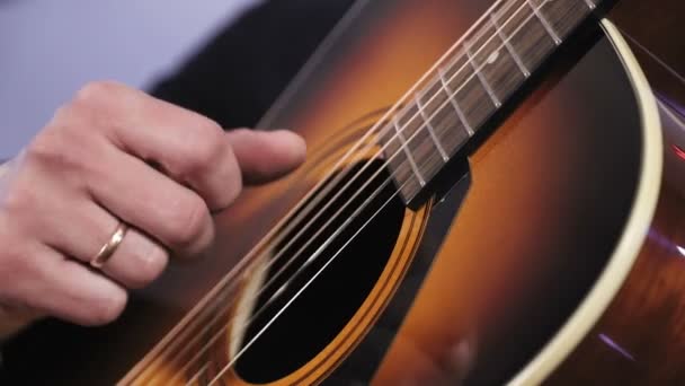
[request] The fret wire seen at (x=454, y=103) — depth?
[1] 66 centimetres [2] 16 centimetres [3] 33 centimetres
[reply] 1
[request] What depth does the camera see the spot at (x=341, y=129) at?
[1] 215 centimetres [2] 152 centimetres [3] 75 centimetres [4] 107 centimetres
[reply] 3
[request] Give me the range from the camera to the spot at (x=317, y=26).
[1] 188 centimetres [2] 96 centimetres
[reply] 2
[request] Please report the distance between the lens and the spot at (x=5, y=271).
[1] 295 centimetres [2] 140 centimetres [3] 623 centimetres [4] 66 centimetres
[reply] 4
